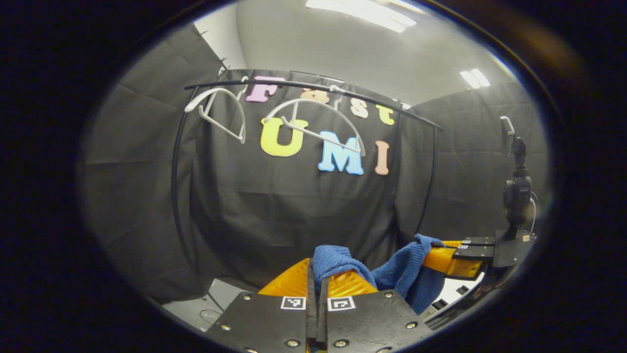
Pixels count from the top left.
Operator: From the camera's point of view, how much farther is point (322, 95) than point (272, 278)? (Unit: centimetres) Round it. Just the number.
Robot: 19
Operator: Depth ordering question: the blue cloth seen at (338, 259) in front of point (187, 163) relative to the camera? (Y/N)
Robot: Y
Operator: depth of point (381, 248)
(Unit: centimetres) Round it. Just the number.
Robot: 107
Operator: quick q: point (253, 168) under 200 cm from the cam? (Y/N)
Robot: Y
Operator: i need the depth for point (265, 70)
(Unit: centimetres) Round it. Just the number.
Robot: 103
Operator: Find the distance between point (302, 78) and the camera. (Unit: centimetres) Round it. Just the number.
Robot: 110
